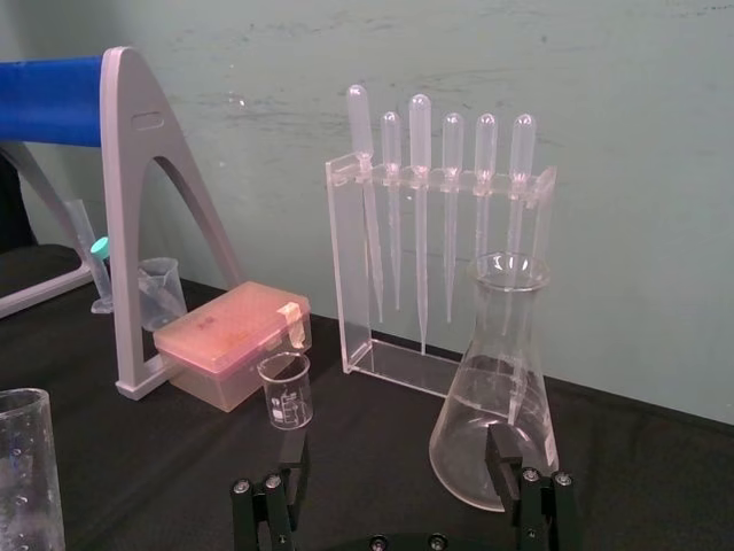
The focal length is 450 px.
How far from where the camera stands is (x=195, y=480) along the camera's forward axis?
1.037 ft

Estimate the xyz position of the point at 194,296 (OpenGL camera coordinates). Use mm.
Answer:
(-222, -17, -564)

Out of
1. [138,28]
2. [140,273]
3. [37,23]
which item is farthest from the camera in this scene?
[37,23]

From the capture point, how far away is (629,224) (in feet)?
1.744

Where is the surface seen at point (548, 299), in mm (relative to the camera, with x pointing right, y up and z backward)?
(247, -23, -629)

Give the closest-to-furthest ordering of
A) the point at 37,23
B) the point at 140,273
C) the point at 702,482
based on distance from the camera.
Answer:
1. the point at 702,482
2. the point at 140,273
3. the point at 37,23

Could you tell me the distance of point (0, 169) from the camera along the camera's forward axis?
3.345ft

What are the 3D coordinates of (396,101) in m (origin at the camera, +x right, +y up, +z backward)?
(0.035, 0.256, -0.637)

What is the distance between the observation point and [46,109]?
0.388 metres

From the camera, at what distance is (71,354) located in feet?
1.518

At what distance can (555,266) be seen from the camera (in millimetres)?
603

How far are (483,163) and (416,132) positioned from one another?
0.051 m

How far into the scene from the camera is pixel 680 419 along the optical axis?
338mm

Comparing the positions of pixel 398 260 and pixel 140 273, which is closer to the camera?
pixel 398 260

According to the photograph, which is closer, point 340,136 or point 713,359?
point 713,359

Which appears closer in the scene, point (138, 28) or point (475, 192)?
point (475, 192)

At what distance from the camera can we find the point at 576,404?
360mm

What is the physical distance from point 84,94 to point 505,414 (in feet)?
1.310

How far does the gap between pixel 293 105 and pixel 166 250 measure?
0.566 m

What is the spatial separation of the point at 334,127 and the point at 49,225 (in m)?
0.944

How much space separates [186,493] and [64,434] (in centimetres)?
13.4

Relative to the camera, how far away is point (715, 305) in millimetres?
519

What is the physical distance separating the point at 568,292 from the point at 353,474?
42.3cm
